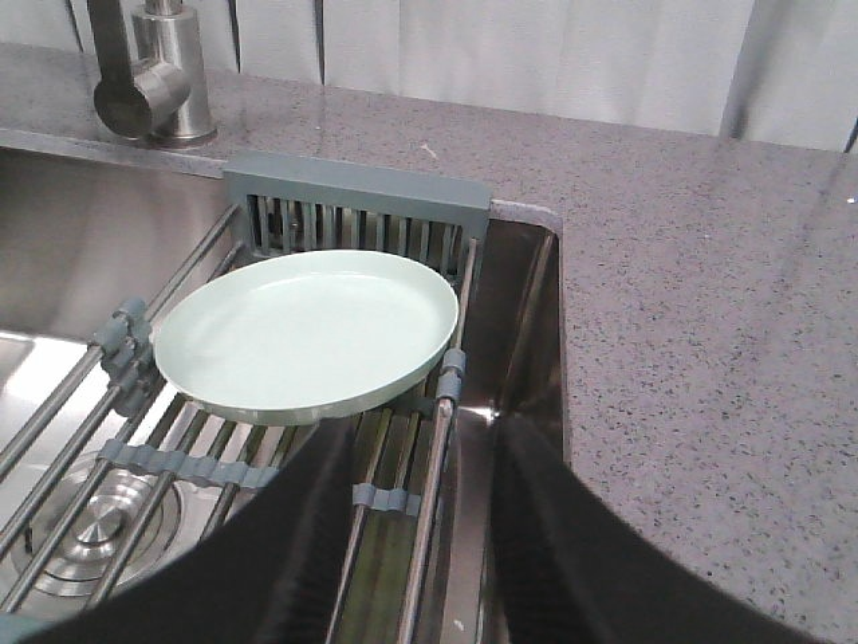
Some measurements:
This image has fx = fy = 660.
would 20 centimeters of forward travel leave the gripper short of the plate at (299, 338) Yes
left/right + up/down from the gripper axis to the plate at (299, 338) Left by 7.9 centimeters, down by 10.5 centimeters
